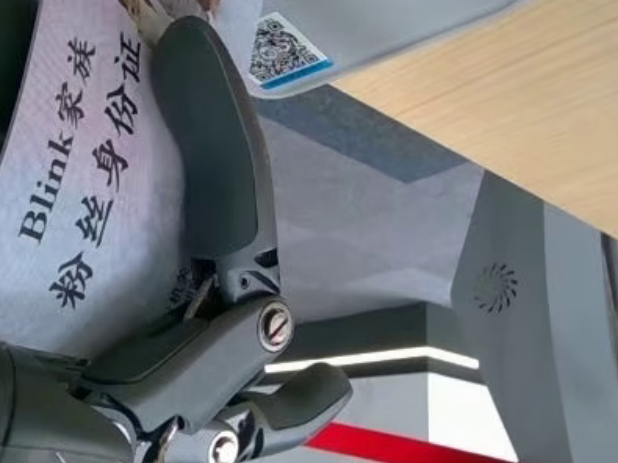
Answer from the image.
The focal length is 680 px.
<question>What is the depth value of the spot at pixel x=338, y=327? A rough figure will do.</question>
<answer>379cm</answer>
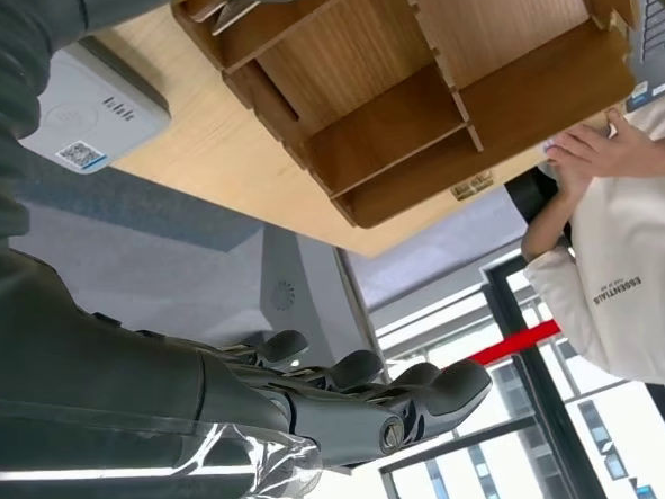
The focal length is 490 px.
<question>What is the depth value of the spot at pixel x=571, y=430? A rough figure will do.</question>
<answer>310cm</answer>
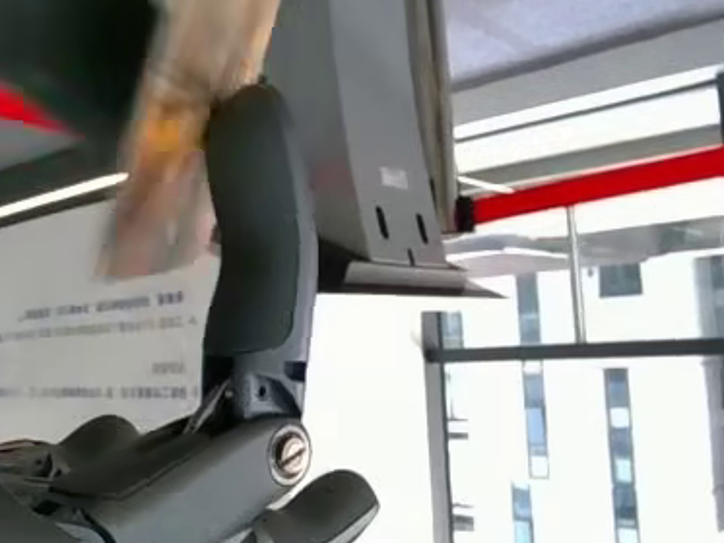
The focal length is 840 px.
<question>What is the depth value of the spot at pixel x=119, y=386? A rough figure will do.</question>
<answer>369cm</answer>
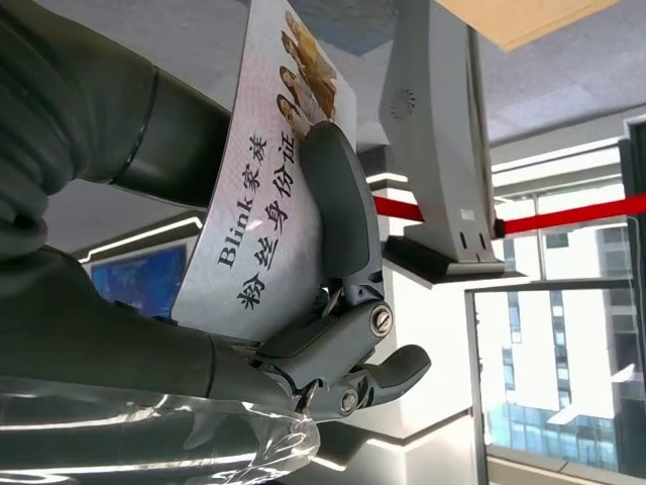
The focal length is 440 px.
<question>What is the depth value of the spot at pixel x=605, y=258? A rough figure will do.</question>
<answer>317cm</answer>
